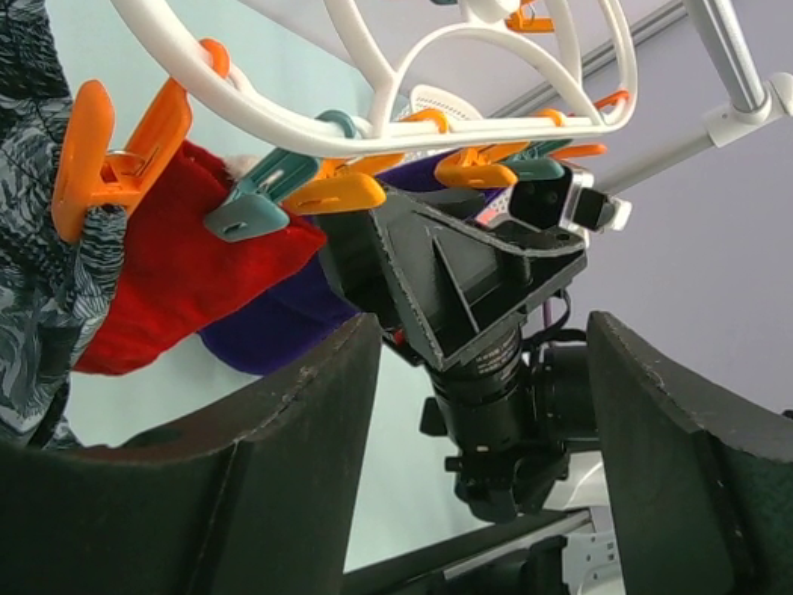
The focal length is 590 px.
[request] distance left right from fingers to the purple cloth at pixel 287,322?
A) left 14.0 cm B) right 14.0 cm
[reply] A
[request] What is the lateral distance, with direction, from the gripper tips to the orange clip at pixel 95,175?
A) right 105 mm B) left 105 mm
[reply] B
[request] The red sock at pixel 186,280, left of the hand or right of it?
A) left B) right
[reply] A
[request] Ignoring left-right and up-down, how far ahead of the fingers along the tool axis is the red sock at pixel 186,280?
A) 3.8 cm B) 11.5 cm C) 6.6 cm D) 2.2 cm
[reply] C
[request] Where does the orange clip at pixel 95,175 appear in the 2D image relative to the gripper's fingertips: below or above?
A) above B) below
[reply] A
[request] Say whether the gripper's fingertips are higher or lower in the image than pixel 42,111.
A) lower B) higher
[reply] A
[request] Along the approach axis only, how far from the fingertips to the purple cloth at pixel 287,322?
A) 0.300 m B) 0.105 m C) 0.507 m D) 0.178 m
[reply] D
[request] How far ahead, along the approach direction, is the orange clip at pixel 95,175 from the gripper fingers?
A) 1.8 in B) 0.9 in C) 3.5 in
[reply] A
